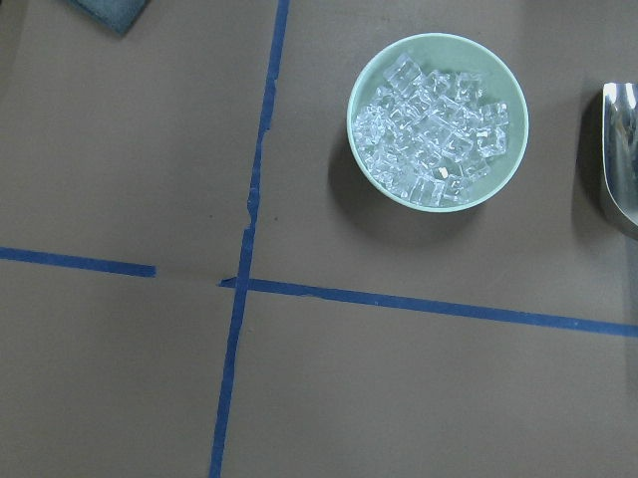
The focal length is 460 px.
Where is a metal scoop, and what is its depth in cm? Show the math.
Pixel: (624, 159)
Edges: (618, 83), (618, 228)
Apparent size = 228 - 83 = 145 px
Physical size ≈ 12.6 cm
Depth = focal length * physical size / apparent size = 460 * 12.6 / 145 = 40.0 cm
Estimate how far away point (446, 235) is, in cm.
39.2
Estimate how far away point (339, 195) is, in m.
0.39
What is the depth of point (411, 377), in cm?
38.2
